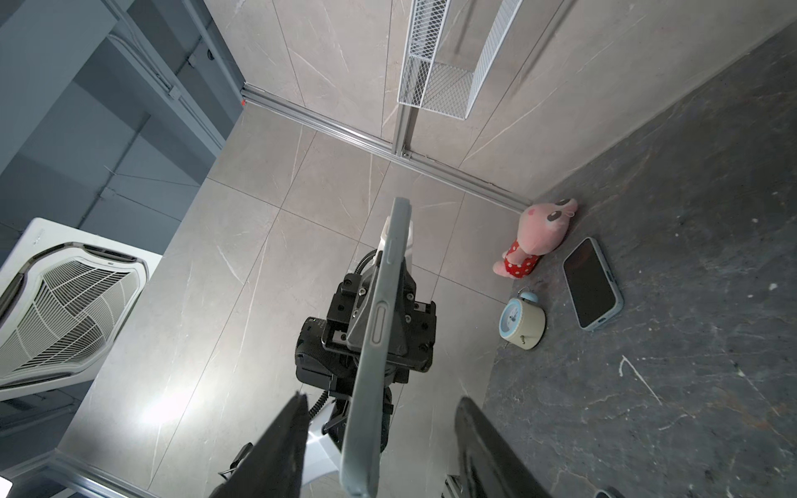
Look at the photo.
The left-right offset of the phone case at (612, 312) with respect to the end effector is 331 mm right.
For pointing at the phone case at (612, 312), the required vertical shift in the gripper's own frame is down.
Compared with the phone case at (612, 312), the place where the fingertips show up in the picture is lower.
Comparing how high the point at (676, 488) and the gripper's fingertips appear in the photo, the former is lower.
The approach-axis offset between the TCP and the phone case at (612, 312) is 249 mm.
